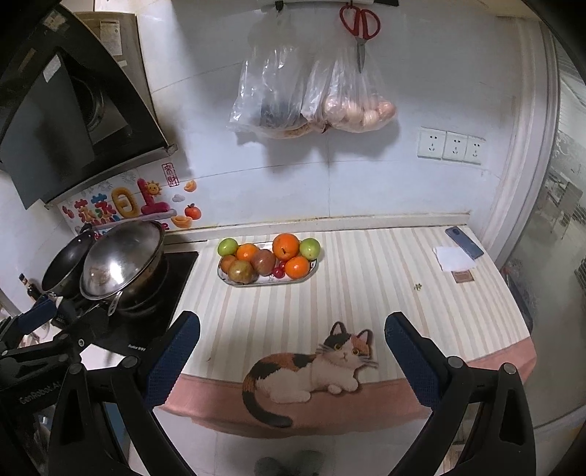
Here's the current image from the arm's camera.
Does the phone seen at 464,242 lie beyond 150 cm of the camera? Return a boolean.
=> false
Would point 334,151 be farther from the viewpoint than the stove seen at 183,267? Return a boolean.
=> false
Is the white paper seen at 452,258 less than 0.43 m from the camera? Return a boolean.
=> false
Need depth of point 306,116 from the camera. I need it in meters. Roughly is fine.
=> Roughly 0.40 m from the viewpoint.
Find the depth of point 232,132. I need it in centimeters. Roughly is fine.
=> Estimated at 53 cm.
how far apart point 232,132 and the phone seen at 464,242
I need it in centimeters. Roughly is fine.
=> Looks like 80 cm.
